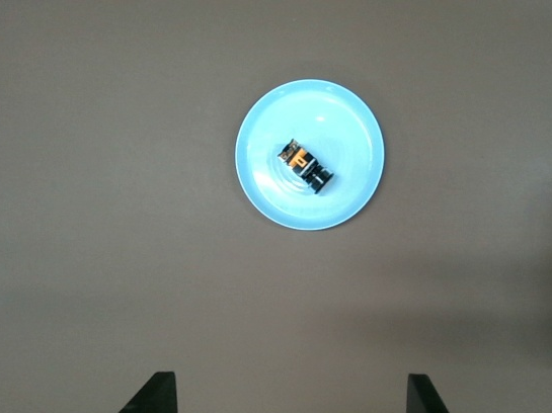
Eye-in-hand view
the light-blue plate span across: 18.7 cm
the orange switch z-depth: 46.9 cm
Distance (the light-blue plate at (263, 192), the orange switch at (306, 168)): 7.2 cm
